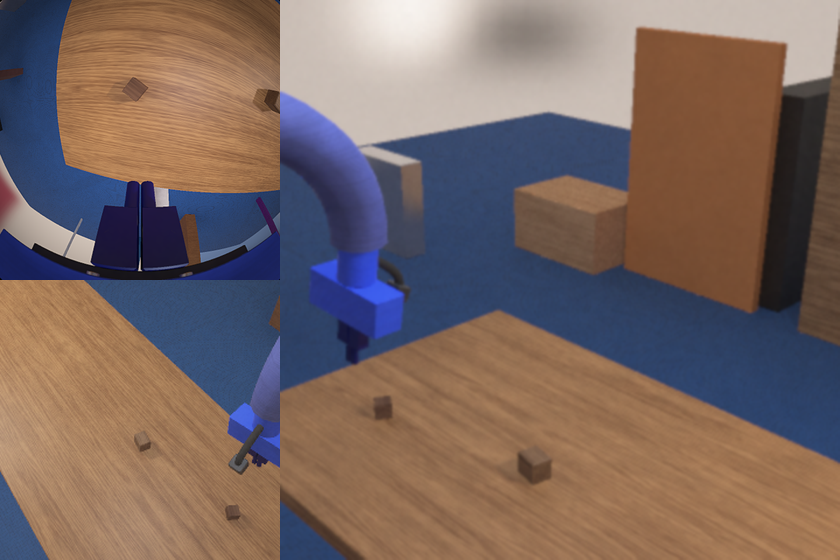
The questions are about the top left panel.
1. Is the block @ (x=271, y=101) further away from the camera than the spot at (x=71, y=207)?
no
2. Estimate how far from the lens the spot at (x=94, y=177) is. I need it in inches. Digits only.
53.6
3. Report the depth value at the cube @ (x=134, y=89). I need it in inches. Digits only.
6.5
